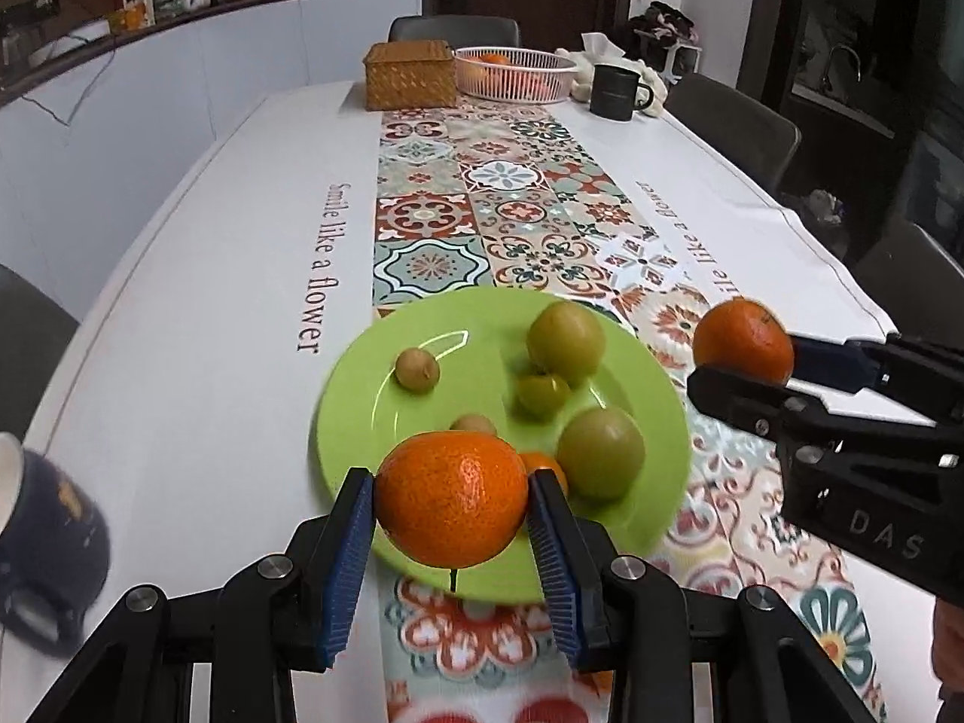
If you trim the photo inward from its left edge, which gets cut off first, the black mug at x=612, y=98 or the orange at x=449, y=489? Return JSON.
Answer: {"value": "the orange"}
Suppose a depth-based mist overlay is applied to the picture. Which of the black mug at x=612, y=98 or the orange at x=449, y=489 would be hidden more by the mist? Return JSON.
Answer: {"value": "the black mug"}
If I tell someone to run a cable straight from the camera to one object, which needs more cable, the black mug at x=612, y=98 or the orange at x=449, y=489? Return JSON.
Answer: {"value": "the black mug"}
